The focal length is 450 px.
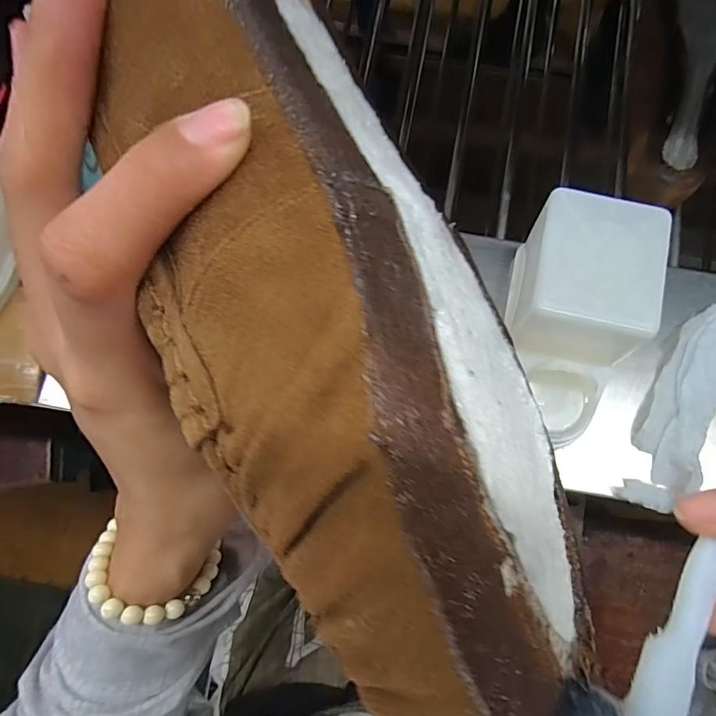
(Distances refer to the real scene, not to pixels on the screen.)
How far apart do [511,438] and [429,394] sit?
0.115 ft

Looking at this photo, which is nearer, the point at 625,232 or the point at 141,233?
the point at 141,233

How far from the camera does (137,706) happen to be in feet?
0.704

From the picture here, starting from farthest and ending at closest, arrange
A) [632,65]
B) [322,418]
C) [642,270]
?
[632,65] > [642,270] > [322,418]

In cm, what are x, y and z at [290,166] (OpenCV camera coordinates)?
(-1.3, -4.0, 10.4)

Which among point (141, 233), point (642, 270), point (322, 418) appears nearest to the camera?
point (322, 418)

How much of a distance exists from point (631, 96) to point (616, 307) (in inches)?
13.56

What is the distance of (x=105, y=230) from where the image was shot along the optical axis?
97 mm

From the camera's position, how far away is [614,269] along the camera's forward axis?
1.050ft

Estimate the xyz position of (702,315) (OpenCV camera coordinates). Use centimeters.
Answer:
(33.9, -4.0, 39.8)

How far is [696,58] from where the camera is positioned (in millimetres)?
453

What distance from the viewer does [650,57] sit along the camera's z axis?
475 mm

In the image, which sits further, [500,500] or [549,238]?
[549,238]

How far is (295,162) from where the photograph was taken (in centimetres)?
10.4

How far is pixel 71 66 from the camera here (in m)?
0.118

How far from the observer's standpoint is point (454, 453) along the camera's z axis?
0.082 metres

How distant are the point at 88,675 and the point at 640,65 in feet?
2.285

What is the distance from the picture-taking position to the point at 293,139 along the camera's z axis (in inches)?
4.22

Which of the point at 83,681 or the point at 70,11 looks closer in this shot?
the point at 70,11

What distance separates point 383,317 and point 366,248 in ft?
0.059

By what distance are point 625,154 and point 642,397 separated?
29.3 cm

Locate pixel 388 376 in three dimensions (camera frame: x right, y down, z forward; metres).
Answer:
(0.006, 0.004, 0.079)

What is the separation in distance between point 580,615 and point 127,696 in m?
0.216
